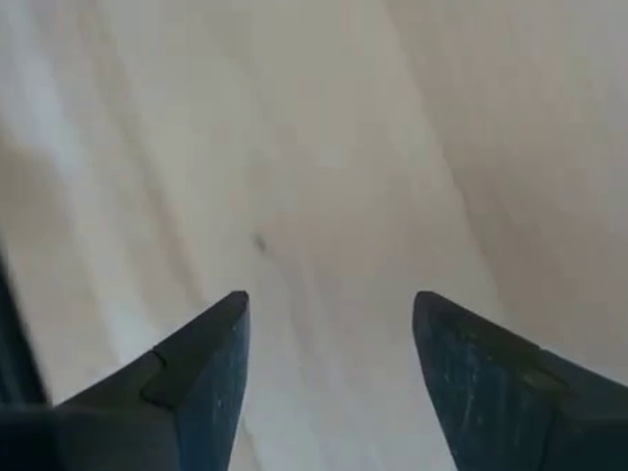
Q: how far away is the surface at [620, 170] from the camera in this shot
Use inches. Use a full sentence.
A: The z-distance from the camera to the surface at [620, 170] is 5 in.
Q: Camera-to-surface at [407, 334] range in inches? Use a full sentence.
A: The range from the camera to the surface at [407, 334] is 5 in.
Q: From where the camera stands, is the surface at [79, 36] or the surface at [196, 395] closer? Use a full sentence.
A: Looking at the surface at [79, 36] and the surface at [196, 395], the camera sits closer to the surface at [196, 395].
Q: Please report the distance between the lens and the surface at [478, 388]. Use inches. Use a full sentence.
A: From the lens, the surface at [478, 388] is about 3 in away.
